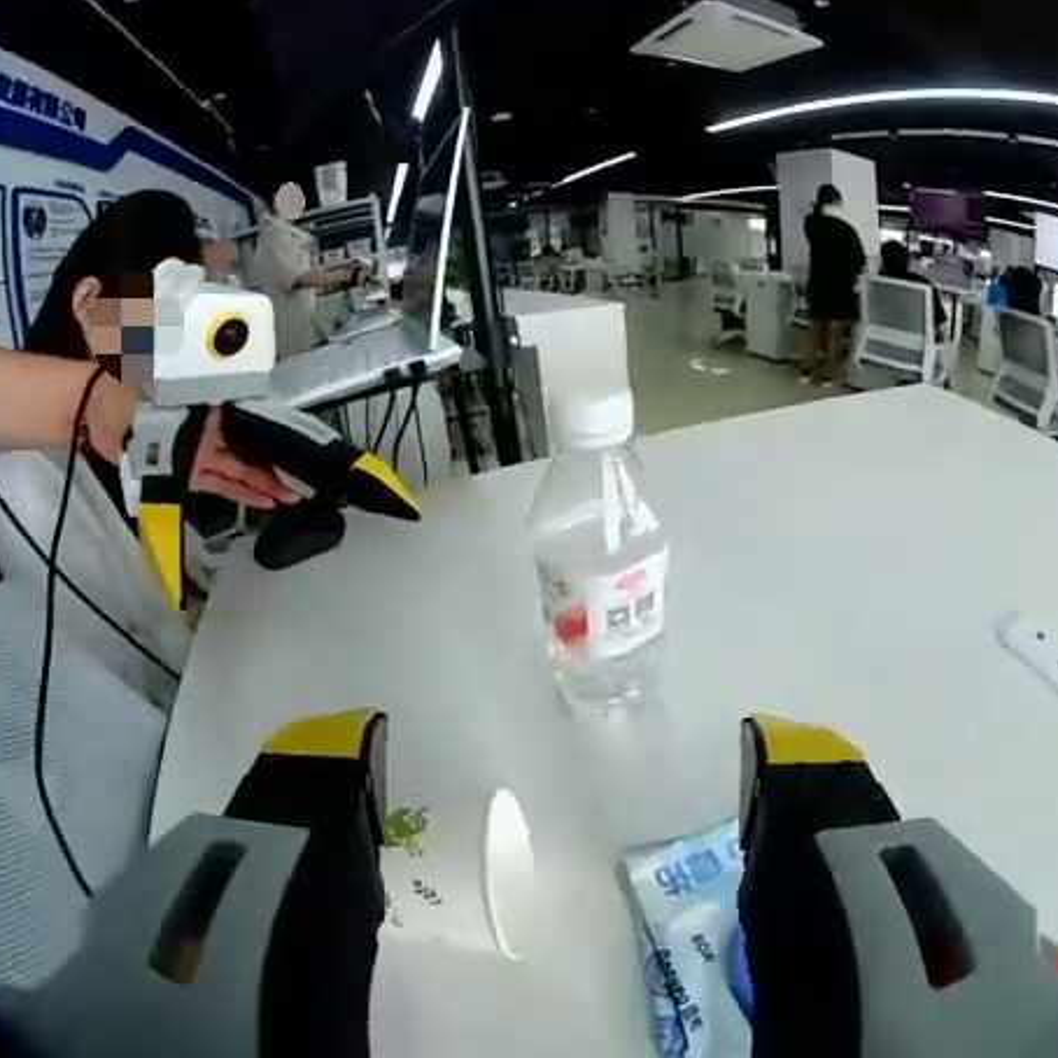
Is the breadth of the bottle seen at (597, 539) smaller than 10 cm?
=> Yes.
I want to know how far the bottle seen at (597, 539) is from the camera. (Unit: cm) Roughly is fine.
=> The bottle seen at (597, 539) sits about 19 cm away.
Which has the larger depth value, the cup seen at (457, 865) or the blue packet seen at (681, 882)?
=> The blue packet, by depth.
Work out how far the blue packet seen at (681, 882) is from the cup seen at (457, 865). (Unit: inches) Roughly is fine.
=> It comes to 4 in.
